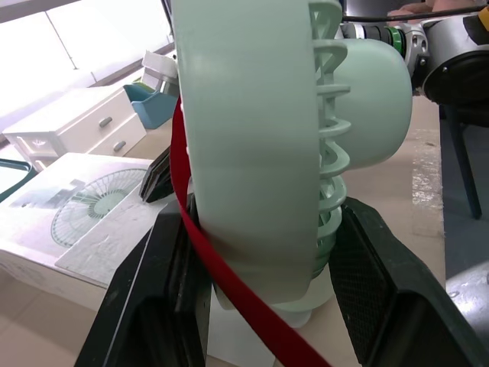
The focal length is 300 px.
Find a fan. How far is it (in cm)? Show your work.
Position in the image: (92, 202)
Edges: (53, 238), (129, 169)
Size in pixels = √((129 − 53)² + (238 − 169)²) = 103 px
Real size ≈ 10.4 cm
Distance = focal length × real size / size in pixels = 300 × 10.4 / 103 = 30.3 cm
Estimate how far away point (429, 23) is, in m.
0.283
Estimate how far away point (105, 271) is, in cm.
22.1
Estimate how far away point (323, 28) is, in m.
0.068
